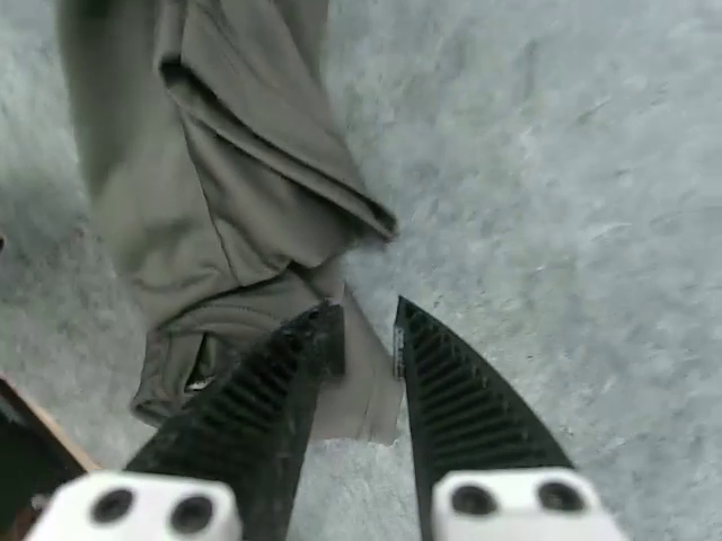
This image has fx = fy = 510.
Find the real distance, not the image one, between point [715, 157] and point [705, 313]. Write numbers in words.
Seventy-three millimetres
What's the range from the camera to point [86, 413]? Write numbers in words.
Two hundred fifty-eight millimetres
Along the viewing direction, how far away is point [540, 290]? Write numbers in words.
Two hundred thirty-three millimetres
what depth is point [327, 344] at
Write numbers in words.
One hundred twenty-five millimetres
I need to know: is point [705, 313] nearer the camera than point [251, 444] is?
No
